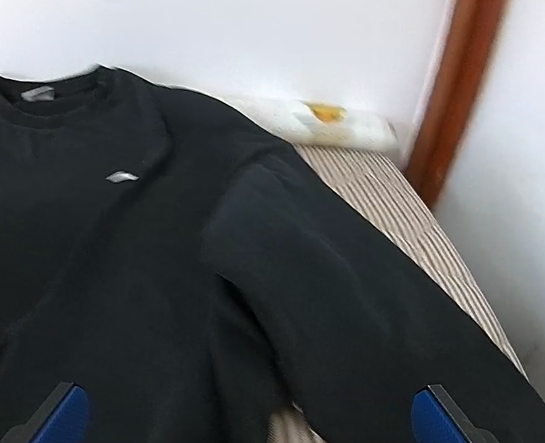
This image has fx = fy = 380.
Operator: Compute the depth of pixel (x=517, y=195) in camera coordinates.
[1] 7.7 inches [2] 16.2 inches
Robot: 2
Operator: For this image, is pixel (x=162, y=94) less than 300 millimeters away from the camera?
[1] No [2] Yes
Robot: 1
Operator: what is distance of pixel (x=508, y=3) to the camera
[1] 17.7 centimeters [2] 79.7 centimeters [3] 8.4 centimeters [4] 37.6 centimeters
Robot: 4
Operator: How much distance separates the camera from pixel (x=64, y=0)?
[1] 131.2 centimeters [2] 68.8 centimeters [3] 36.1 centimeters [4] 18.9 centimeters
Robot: 3
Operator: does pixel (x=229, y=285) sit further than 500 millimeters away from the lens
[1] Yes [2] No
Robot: 2
